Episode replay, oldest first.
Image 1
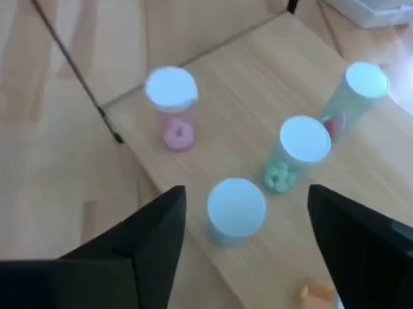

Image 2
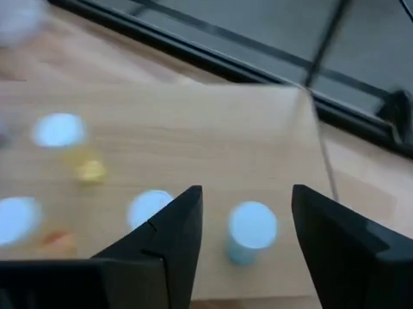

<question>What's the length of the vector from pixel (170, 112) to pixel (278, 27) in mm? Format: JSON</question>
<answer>{"estimate_mm": 1738}</answer>
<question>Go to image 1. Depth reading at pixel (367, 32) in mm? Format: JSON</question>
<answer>{"estimate_mm": 314}</answer>
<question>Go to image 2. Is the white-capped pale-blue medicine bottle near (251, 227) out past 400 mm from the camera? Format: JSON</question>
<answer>{"estimate": false}</answer>
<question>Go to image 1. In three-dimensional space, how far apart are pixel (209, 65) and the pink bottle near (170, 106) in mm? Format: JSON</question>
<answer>{"estimate_mm": 102}</answer>
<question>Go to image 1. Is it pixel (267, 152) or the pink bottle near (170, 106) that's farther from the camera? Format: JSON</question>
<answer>{"estimate": "pixel (267, 152)"}</answer>
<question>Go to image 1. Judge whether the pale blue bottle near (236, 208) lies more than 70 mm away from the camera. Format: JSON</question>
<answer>{"estimate": true}</answer>
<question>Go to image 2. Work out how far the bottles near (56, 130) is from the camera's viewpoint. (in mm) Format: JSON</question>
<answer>{"estimate_mm": 182}</answer>
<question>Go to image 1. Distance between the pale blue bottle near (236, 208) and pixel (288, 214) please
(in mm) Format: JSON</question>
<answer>{"estimate_mm": 74}</answer>
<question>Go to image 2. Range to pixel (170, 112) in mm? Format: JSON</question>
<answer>{"estimate_mm": 268}</answer>
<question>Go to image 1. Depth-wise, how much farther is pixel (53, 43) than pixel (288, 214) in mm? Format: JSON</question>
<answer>{"estimate_mm": 118}</answer>
